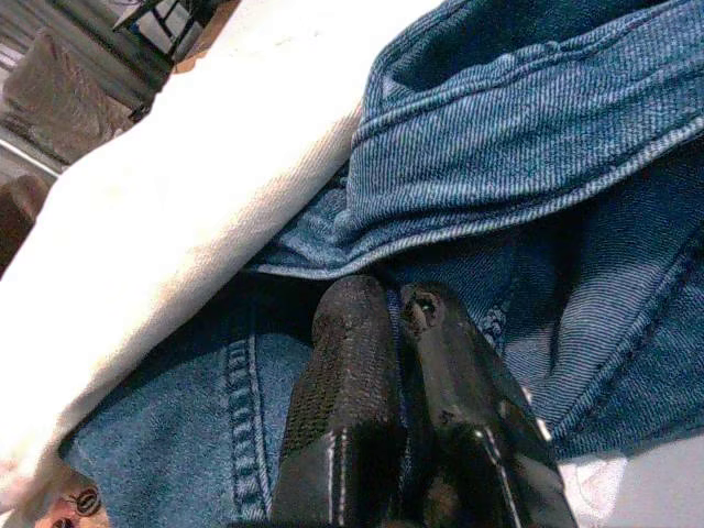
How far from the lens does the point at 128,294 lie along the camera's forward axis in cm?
11.0

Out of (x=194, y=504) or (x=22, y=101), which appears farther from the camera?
(x=22, y=101)

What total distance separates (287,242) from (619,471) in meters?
0.089

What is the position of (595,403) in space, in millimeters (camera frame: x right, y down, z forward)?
(48, 27, 88)

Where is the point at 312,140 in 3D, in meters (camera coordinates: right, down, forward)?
(-0.010, -0.029, 0.101)

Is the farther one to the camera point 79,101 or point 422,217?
point 79,101

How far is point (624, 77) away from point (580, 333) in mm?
49

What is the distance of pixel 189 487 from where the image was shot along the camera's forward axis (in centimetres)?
10.9

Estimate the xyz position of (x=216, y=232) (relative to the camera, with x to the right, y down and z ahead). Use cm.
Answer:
(-3.2, -0.8, 10.1)

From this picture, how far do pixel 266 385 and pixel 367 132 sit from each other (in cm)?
6.9

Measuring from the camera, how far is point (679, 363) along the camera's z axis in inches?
3.38

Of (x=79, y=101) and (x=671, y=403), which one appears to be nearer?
(x=671, y=403)

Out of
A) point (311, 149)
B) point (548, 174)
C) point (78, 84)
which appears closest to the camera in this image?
point (548, 174)

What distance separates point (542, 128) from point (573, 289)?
1.53 inches

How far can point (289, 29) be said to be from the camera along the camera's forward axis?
411 mm

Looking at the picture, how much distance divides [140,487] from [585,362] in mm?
109

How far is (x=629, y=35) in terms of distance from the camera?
7.3 cm

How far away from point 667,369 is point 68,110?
4.098 ft

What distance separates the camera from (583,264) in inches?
3.70

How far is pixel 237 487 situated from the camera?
10.5cm

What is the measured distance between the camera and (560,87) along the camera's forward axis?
76 millimetres

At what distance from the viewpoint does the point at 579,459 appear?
0.319ft

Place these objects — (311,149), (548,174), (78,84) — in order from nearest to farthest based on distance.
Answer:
(548,174), (311,149), (78,84)
